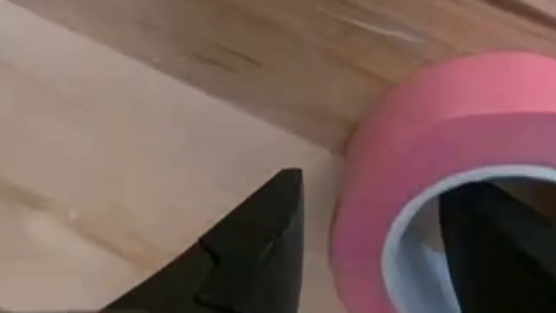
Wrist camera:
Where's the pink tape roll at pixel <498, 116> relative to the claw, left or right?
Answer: right
